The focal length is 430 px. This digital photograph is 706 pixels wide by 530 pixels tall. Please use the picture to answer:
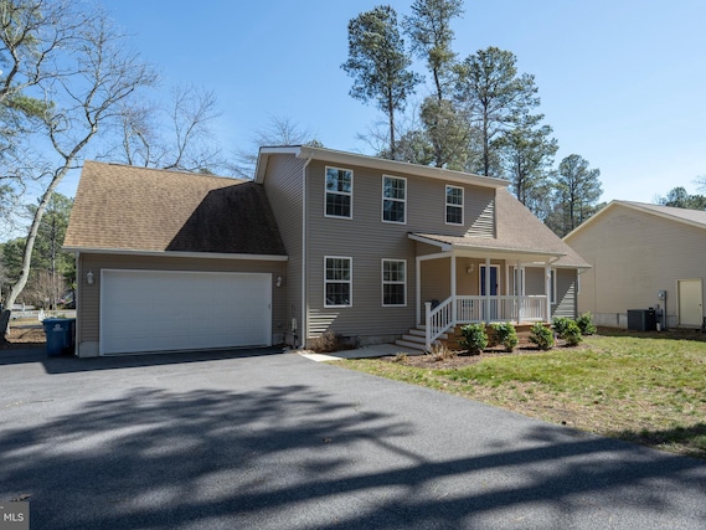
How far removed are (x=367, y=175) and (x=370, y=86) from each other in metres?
12.9

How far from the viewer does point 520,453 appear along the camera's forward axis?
167 inches

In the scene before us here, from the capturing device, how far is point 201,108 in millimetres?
22708

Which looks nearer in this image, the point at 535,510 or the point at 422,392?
the point at 535,510

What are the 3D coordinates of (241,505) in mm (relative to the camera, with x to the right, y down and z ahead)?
(-826, 1776, 3134)

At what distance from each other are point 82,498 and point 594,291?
931 inches

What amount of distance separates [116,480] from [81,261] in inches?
336

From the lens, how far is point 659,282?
19354 mm

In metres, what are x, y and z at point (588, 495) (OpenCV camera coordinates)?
(1.83, 1.79, 3.38)

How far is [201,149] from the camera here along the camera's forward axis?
23095 millimetres

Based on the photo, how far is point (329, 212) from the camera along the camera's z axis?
1208 centimetres

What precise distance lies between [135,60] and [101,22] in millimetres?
1740

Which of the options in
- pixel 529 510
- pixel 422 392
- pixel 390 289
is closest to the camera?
pixel 529 510

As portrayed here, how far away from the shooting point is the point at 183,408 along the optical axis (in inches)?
230

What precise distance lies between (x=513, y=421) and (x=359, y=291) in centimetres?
741

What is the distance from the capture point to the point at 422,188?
44.9ft

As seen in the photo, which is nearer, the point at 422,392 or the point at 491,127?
the point at 422,392

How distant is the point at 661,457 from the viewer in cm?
417

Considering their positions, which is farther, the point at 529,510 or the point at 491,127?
the point at 491,127

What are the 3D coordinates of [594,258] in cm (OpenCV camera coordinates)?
(1233, -32, 2226)

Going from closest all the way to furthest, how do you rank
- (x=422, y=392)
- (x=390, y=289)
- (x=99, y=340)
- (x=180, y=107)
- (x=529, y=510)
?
(x=529, y=510), (x=422, y=392), (x=99, y=340), (x=390, y=289), (x=180, y=107)

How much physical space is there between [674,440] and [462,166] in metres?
20.6

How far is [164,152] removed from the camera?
22538 millimetres
